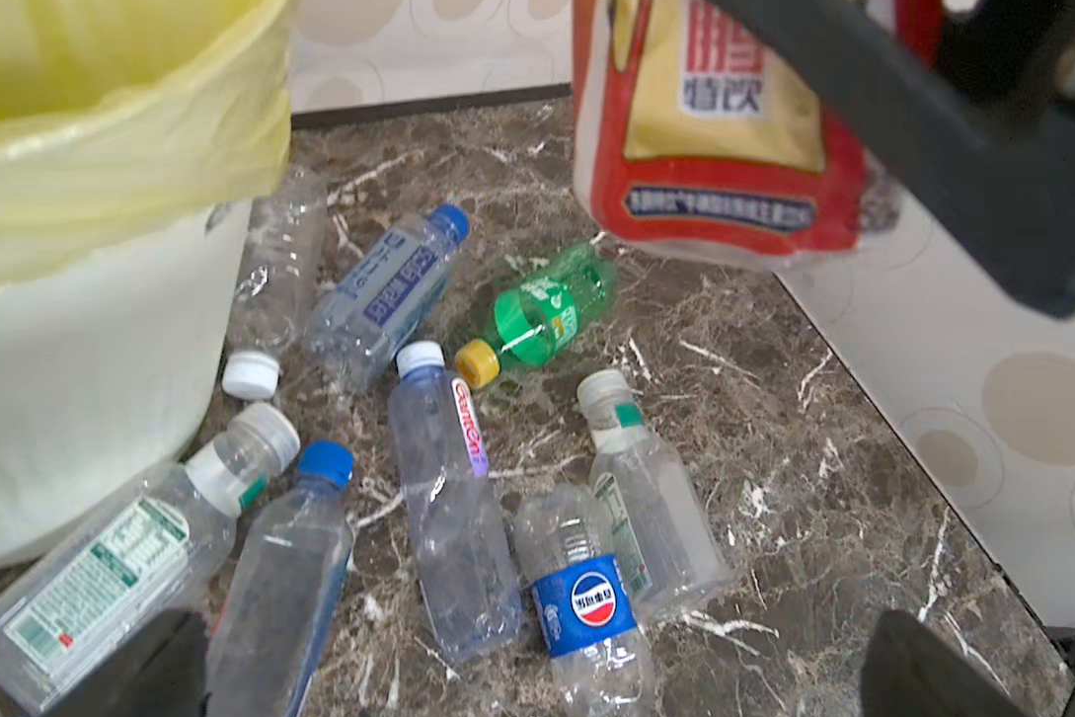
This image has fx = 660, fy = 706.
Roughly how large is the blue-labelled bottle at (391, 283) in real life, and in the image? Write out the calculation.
Actual size: about 15.9 cm
Opposite edges: (324, 370), (453, 205)
Size in pixels = sqrt((453 - 324)^2 + (370 - 205)^2) = 209 px
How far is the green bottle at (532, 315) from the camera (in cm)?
47.1
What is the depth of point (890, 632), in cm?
9.0
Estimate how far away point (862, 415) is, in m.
0.656
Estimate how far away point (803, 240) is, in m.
0.107
